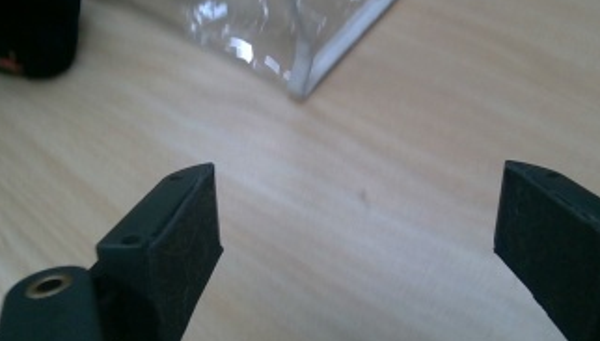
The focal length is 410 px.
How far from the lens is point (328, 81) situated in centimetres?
21.5

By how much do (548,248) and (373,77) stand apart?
154mm

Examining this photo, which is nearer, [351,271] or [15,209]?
[351,271]

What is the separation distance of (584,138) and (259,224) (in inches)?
6.28

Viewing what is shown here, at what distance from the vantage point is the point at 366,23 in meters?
0.237

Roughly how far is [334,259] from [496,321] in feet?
0.206

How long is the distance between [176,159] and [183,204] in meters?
0.117

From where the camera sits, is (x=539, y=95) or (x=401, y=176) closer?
(x=401, y=176)

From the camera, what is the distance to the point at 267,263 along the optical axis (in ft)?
0.524

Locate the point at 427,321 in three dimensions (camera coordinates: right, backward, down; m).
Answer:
(0.046, -0.145, 0.054)

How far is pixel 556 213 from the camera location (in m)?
0.074

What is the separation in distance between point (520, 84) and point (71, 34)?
0.813ft

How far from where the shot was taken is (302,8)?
0.250m

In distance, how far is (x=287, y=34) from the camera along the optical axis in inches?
9.32

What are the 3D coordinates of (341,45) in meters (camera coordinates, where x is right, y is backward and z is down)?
(0.024, -0.226, -0.071)

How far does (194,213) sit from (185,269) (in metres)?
0.011

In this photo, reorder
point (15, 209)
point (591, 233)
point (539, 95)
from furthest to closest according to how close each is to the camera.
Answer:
point (539, 95), point (15, 209), point (591, 233)

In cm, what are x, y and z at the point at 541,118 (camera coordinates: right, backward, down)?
(12.1, -19.5, -2.6)

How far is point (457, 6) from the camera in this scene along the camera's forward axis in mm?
250

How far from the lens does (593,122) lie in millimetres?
193

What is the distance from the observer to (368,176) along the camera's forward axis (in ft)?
0.593

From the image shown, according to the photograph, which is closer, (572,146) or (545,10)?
(572,146)

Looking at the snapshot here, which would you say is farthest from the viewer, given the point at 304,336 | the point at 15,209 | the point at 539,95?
the point at 539,95
